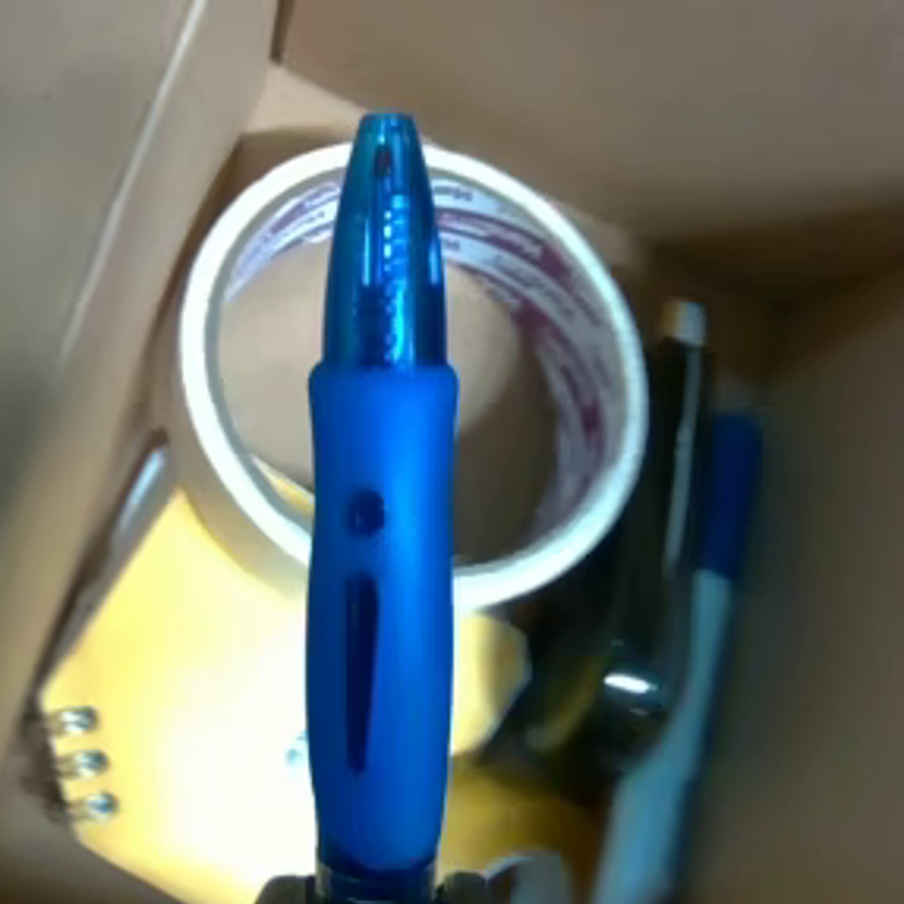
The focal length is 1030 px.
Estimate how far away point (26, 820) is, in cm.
20.1
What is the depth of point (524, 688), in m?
0.207
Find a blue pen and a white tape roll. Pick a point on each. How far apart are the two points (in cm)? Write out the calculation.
Blue pen: pixel (382, 379), depth ≈ 7.2 cm
White tape roll: pixel (518, 247), depth ≈ 20.0 cm
Offset across the image ≈ 5.7 cm
Depth offset = 20.0 - 7.2 = 12.8 cm
Total distance = sqrt(offset across the image^2 + depth offset^2) = sqrt(5.7^2 + 12.8^2) = 14.0 cm
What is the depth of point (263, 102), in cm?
20.9
